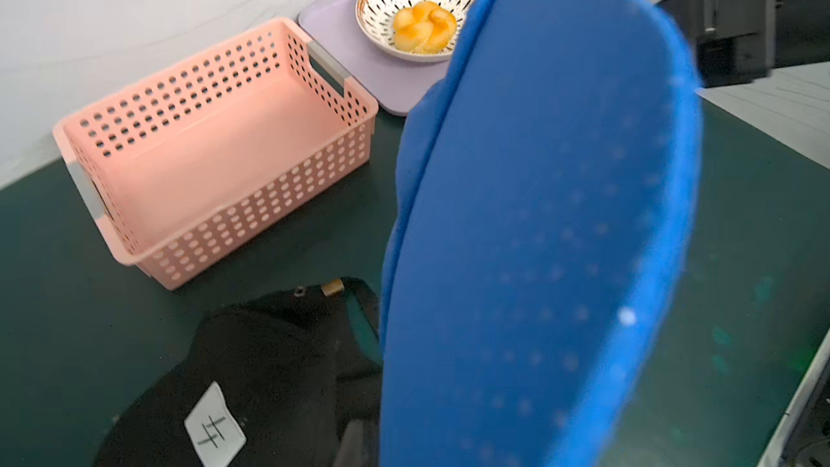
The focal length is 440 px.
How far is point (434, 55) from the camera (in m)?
0.594
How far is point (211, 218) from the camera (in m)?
0.411
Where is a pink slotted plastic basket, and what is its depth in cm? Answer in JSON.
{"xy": [196, 154], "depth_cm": 53.3}
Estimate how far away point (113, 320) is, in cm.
43.2
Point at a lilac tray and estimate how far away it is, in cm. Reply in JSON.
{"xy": [399, 81], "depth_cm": 60.1}
